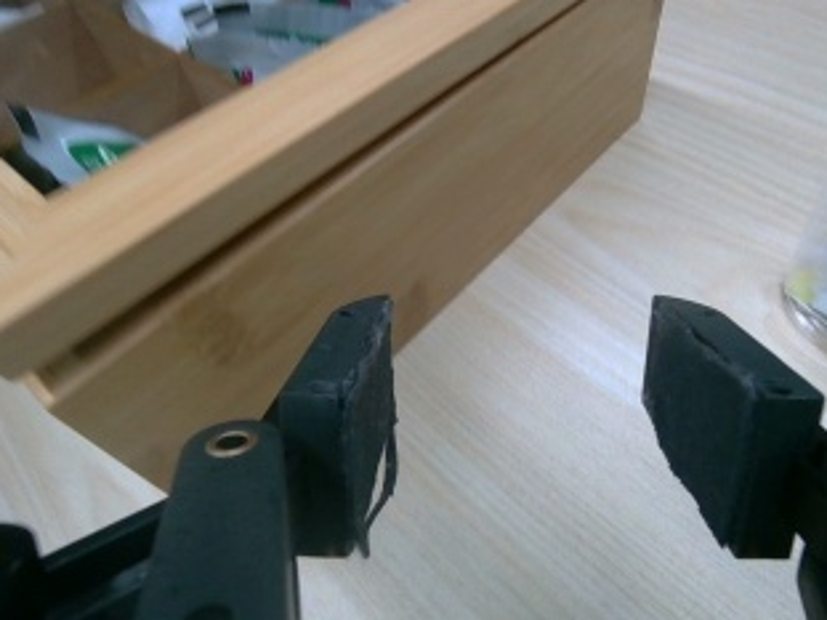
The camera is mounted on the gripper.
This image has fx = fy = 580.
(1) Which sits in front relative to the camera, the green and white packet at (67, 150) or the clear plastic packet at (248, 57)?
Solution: The green and white packet is nearer.
